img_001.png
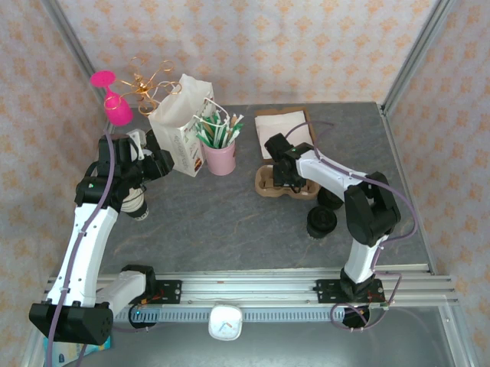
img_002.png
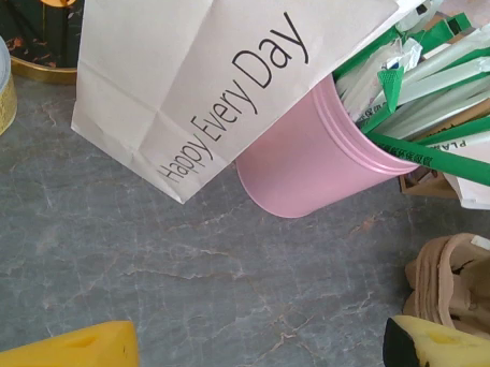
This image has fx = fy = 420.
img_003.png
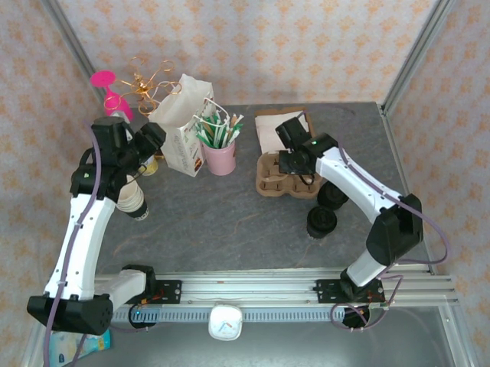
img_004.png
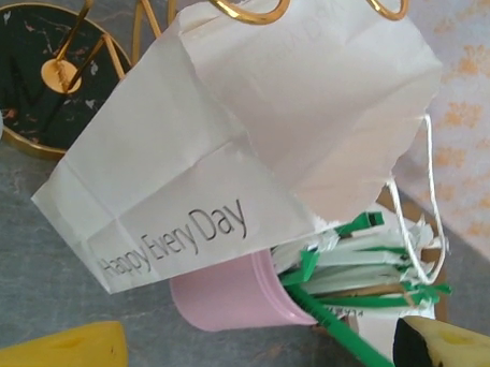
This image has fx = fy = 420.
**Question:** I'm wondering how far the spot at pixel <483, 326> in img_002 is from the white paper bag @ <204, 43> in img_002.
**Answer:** roughly 0.375 metres

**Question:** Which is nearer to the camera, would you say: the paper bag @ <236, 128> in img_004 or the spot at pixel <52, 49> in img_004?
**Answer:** the paper bag @ <236, 128> in img_004

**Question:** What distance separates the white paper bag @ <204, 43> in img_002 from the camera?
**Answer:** roughly 0.194 metres

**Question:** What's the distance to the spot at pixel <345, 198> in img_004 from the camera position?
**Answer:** roughly 0.225 metres

